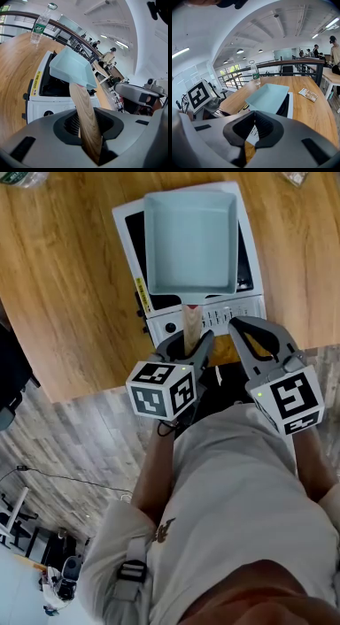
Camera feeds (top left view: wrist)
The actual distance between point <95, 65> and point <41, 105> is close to 127.3 centimetres.
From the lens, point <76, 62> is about 22.3 centimetres away.
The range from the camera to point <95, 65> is 118.6 centimetres.
